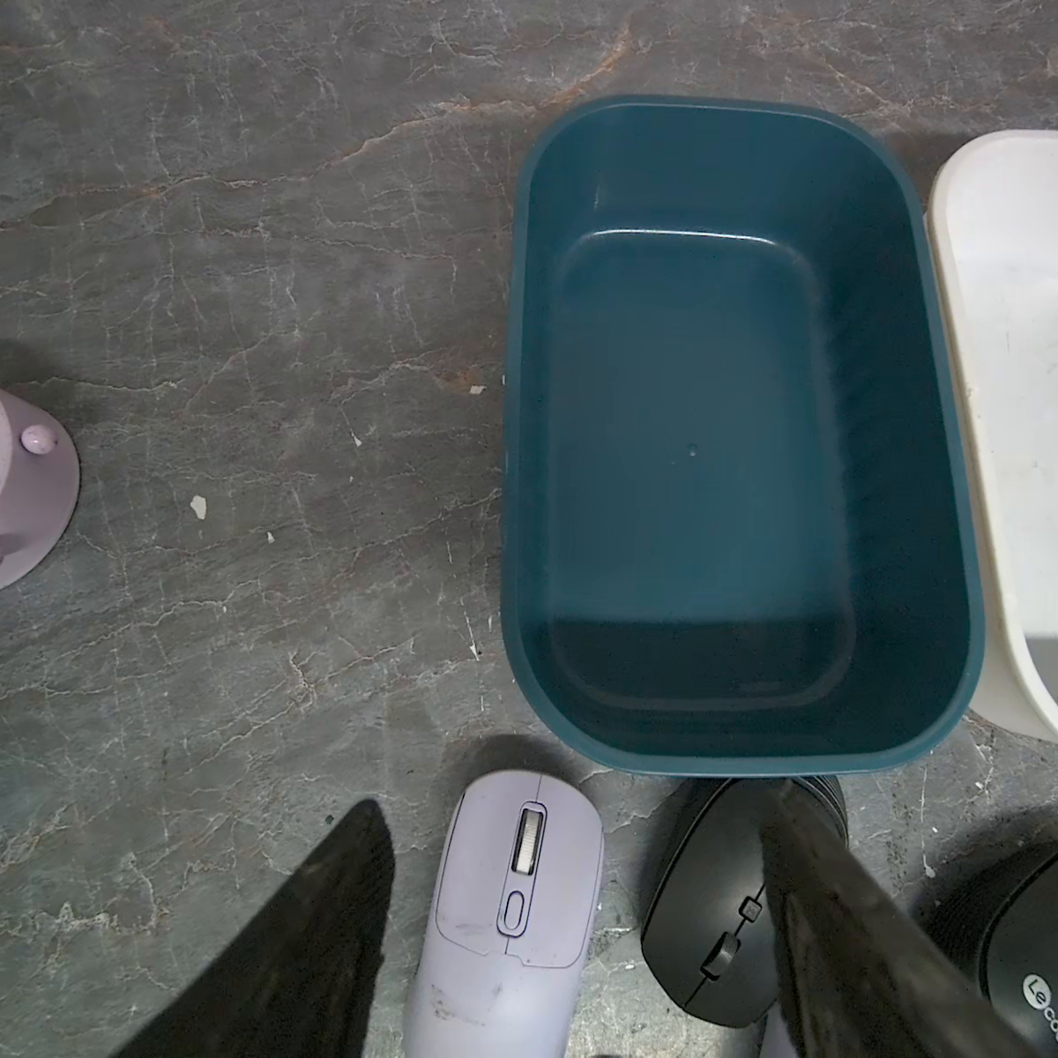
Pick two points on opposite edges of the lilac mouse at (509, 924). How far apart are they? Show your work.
Real span ≈ 5.4 cm
Edges: (432, 906), (587, 942)
Apparent span = √((587 − 432)² + (942 − 906)²) = 159 px
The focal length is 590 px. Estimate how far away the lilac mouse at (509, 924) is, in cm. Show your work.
Distance from the camera = focal length × real span ÷ apparent span = 590 × 5.4 ÷ 159 = 20.0 cm
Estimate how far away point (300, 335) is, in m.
0.281
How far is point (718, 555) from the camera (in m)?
0.263
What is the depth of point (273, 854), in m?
0.229
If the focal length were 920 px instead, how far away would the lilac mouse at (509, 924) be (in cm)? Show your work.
Distance from the camera = focal length × real span ÷ apparent span = 920 × 5.4 ÷ 159 = 31.2 cm
